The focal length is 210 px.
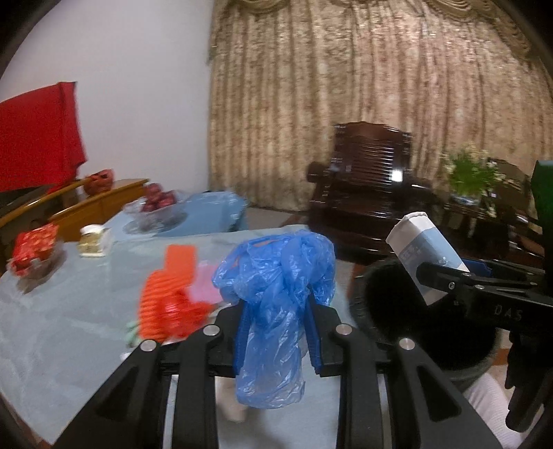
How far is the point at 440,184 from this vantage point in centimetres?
147.7

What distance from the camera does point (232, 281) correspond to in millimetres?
112

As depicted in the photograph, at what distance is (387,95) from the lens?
1438 millimetres

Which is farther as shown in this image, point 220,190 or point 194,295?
point 220,190

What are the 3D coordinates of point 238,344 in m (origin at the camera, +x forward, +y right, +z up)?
(0.076, -0.015, -0.044)

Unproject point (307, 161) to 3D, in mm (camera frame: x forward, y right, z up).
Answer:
(2078, 315, 757)

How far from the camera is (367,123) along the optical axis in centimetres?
158.0

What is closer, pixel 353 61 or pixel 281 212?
pixel 353 61

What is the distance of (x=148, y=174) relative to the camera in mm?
1690

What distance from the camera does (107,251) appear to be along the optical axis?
0.49 metres

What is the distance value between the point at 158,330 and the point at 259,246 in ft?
0.70

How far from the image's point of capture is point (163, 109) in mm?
1620

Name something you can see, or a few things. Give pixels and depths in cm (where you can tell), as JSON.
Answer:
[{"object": "crumpled blue bag", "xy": [277, 294], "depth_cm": 10.7}, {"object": "glass-topped table", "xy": [62, 311]}, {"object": "paper cup", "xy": [425, 249], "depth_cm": 14.0}, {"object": "black bin", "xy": [391, 304], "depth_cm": 44.0}]

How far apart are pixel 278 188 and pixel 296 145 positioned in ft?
1.70

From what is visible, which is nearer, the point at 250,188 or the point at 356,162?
the point at 356,162

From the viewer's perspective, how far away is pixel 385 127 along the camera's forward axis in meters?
1.51

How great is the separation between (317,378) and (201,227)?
23.22 inches

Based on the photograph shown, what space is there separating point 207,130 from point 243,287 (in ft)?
8.88
